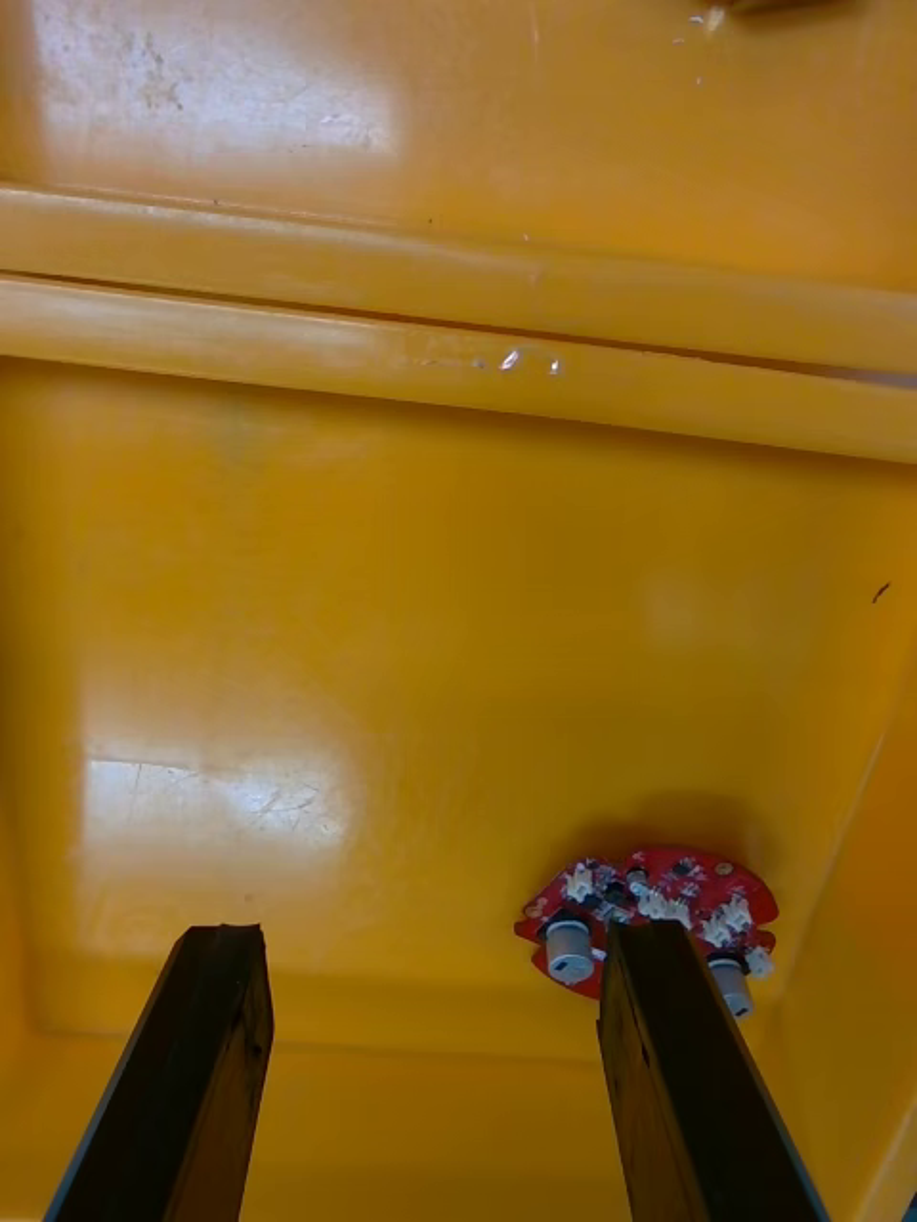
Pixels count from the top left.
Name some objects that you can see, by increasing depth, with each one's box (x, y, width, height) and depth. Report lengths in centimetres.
yellow plastic bin: [0, 0, 917, 1222], 21.9 cm
red circuit board: [514, 846, 264, 153], 26.3 cm

